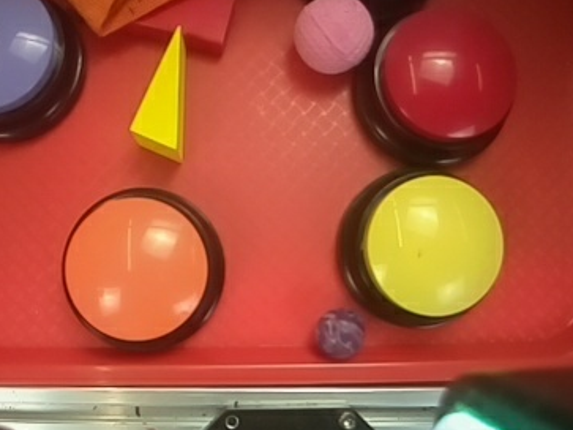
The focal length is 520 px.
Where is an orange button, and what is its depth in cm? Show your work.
Location: (139, 271)
Opposite edges: (143, 190), (143, 347)
Apparent size = 347 - 190 = 157 px
Actual size ≈ 7.9 cm
Distance = focal length * actual size / apparent size = 520 * 7.9 / 157 = 26.2 cm
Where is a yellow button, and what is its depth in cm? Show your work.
Location: (434, 233)
Opposite edges: (433, 176), (433, 316)
Apparent size = 316 - 176 = 140 px
Actual size ≈ 7.2 cm
Distance = focal length * actual size / apparent size = 520 * 7.2 / 140 = 26.7 cm
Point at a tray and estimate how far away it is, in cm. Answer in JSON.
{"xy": [280, 157], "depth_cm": 29.2}
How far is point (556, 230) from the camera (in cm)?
29.8
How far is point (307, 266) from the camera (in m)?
0.291
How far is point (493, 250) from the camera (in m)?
0.267
